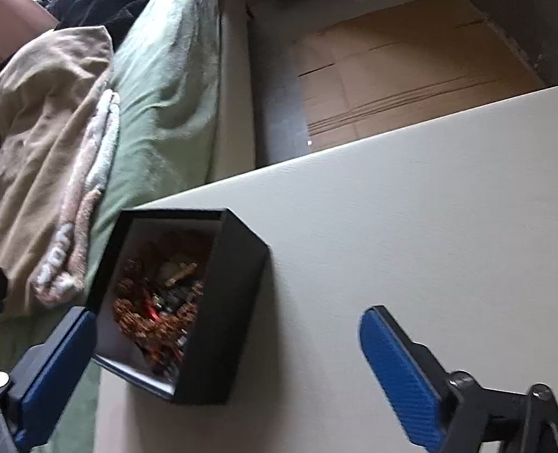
Input: what is the distance from camera to pixel (75, 191) minus the distance to pixel (181, 422)
A. 80 millimeters
B. 152 millimeters
C. 22 millimeters
D. 42 millimeters
Output: B
Input: how about pixel (191, 238), is it farther than 100 millimeters from the camera
A. No
B. Yes
Output: B
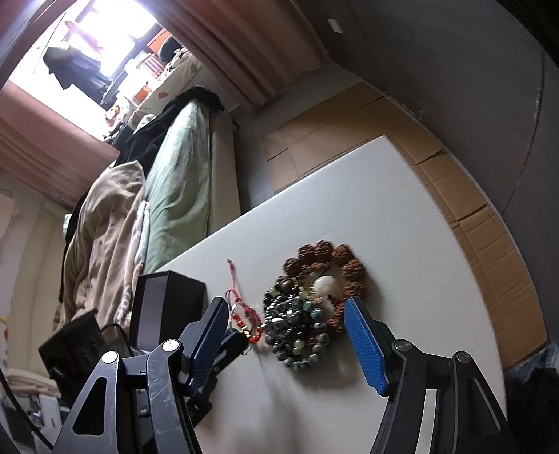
Input: how about pixel (407, 139), is it farther than 400 millimeters from the camera
A. Yes
B. No
Output: A
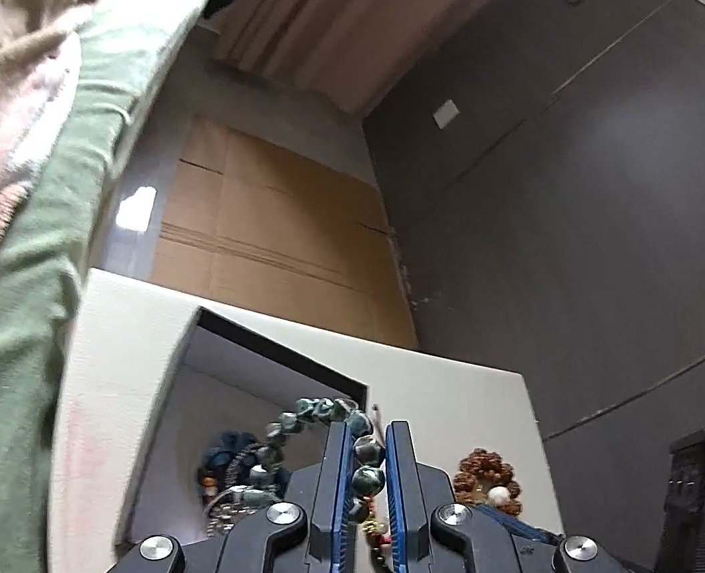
Input: how about pixel (387, 328), is it farther than 700 millimeters from the camera
A. Yes
B. No
Output: A
